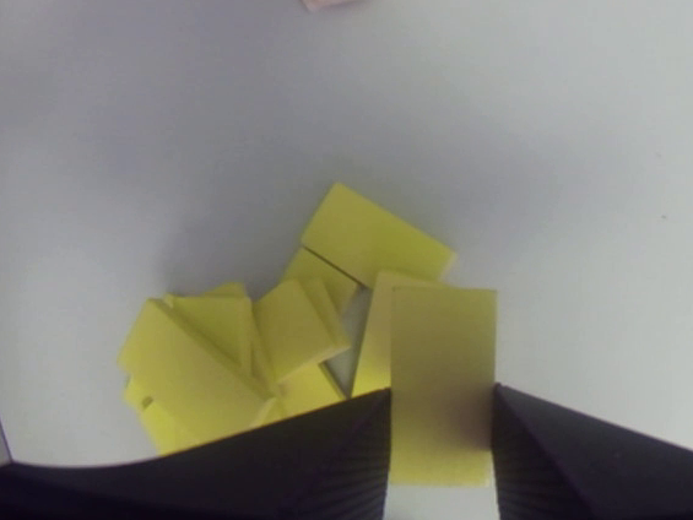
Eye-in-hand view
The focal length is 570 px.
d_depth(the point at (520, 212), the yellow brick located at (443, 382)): 2.8 cm
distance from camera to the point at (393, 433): 12.9 cm
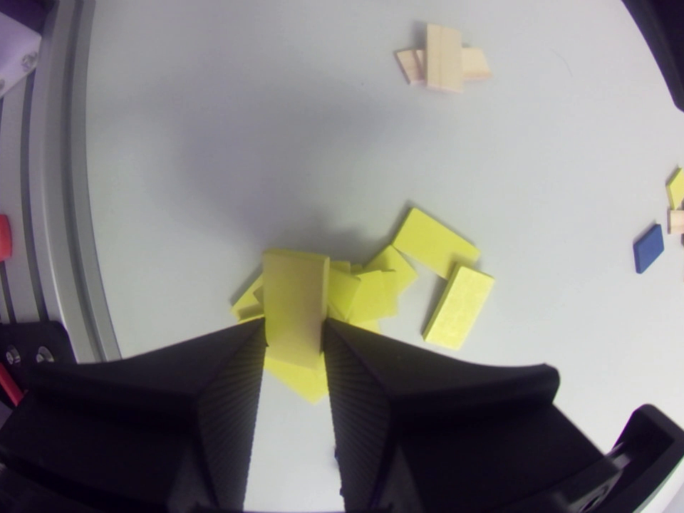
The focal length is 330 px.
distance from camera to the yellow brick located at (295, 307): 12.8 cm
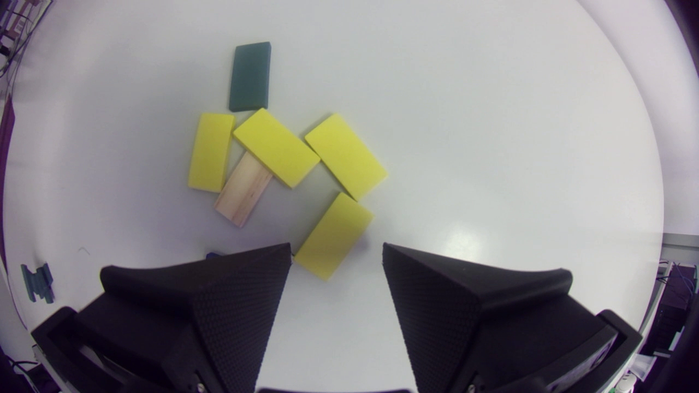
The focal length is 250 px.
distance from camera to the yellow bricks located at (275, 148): 11.8 cm
